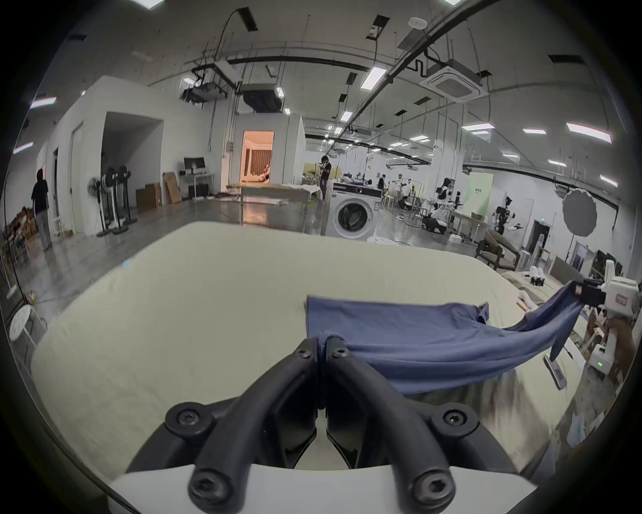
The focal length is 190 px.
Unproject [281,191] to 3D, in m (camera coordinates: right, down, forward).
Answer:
(-0.417, -0.685, 1.869)

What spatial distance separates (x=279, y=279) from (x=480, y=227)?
612.8 cm

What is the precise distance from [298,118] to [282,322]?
23.980 feet

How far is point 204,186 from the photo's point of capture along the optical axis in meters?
4.898

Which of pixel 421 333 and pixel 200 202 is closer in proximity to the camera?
pixel 421 333

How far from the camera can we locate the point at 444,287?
26.19 inches

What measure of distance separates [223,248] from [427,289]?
82.4cm

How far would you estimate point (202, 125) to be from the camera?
448.6cm

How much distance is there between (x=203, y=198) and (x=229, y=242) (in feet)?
17.889

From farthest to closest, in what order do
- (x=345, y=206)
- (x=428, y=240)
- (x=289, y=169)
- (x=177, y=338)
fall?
(x=289, y=169), (x=428, y=240), (x=345, y=206), (x=177, y=338)

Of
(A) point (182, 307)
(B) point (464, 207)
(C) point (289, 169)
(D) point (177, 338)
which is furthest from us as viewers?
(C) point (289, 169)

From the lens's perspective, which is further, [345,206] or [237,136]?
[237,136]

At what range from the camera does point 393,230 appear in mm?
4036

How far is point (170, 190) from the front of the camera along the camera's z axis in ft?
12.557

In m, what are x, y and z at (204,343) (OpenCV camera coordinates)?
(-0.238, 0.175, 0.315)

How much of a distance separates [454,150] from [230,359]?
28.006 feet

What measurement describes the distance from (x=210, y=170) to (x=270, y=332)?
685.1 cm

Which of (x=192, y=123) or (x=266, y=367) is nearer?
(x=266, y=367)

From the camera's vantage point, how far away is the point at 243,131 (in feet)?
17.972

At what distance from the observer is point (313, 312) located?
459 mm

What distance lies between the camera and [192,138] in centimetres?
426.4

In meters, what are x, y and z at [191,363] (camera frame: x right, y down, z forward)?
(-0.244, 0.198, 0.263)

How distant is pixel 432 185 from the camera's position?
20.508ft
